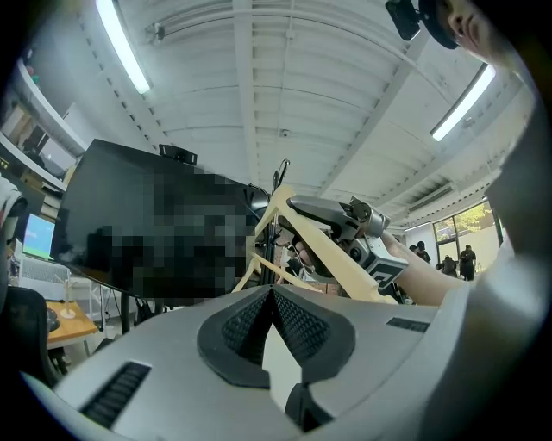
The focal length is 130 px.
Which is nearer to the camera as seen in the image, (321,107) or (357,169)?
(321,107)

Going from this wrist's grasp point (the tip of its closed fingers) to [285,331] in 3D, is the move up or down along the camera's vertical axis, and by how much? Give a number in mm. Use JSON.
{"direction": "down", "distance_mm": 34}

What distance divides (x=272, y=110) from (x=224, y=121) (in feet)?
2.245

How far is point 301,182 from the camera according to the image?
109.29 inches

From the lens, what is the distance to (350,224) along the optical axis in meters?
0.168

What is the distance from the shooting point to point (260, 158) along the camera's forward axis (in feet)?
7.283

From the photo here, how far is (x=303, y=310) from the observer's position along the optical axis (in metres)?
0.065

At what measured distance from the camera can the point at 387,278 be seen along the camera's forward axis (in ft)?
0.407

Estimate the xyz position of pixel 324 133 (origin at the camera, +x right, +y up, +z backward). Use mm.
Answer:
(711, 1175, -1574)

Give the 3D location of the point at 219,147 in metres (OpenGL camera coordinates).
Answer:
(-0.931, 1.182, -1.980)

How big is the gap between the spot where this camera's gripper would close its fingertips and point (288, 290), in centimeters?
2.0

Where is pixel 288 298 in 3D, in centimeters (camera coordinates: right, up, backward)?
(1.0, -5.6, -7.9)

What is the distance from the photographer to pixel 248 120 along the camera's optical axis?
1.397m

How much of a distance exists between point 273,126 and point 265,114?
0.213 metres

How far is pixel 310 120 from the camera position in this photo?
142.4 cm

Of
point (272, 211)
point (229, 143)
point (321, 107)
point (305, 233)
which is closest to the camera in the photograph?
point (305, 233)

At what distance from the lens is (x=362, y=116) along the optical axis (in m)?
1.203

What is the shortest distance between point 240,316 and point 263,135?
6.891 feet

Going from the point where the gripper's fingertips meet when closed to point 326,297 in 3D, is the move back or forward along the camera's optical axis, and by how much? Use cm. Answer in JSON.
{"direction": "back", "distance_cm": 3.3}

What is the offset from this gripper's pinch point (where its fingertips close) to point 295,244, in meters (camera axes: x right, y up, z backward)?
(0.025, 0.011, -0.085)

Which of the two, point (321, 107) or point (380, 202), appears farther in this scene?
point (380, 202)

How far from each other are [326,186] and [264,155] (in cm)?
144.4

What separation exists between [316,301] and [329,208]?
0.123m

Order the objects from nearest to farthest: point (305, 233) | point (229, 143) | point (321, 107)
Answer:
point (305, 233) < point (321, 107) < point (229, 143)

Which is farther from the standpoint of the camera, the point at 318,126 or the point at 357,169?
the point at 357,169

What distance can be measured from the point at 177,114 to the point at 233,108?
86.7 centimetres

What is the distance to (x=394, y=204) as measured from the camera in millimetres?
3148
